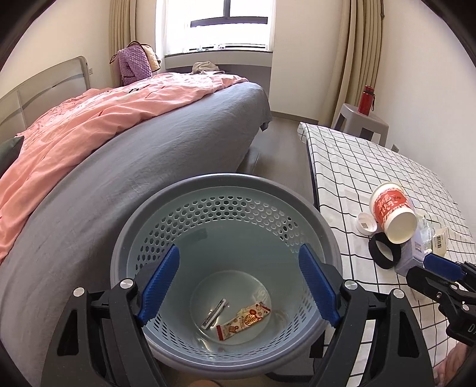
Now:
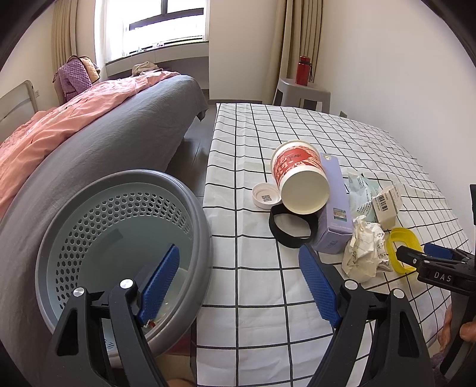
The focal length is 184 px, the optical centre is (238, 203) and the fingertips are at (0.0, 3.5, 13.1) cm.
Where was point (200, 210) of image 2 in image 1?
[329, 228]
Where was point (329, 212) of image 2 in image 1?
[413, 244]
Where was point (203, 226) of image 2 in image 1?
[336, 243]
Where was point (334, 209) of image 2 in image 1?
[415, 242]
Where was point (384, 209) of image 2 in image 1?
[438, 246]
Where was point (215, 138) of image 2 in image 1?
[317, 161]
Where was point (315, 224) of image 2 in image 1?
[397, 251]
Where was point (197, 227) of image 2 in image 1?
[333, 243]
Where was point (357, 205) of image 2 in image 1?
[422, 241]
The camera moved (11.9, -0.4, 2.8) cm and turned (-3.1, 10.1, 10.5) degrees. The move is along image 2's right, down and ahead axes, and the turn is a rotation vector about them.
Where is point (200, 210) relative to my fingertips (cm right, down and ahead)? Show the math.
In image 1: (329, 228)
Lens distortion: too large to triangulate
Depth by eye ~ 19.5 cm
Right of the camera = (x - centre x) * depth / focal length = (200 - 238) * 19.5 / 184 = -4.0 cm
Down from the camera = (y - centre y) * depth / focal length = (210 - 203) * 19.5 / 184 = 0.7 cm
From the fingertips = (right, down, depth) - fingertips = (-4.0, 0.7, 19.5) - (0.0, 3.5, 13.1) = (-4.0, -2.8, 6.4) cm
Is that point where the fingertips would close? no
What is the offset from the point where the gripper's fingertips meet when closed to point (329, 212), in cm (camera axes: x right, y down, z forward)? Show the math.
In image 1: (413, 244)
Lens distortion: too large to triangulate
Depth by eye ~ 17.4 cm
Right of the camera ~ 9.4 cm
Down from the camera ~ 0.9 cm
From the fingertips = (right, down, depth) - fingertips = (9.4, 0.9, 17.4) - (0.0, 3.5, 13.1) = (9.4, -2.6, 4.3) cm
Is that point where the fingertips would close? no
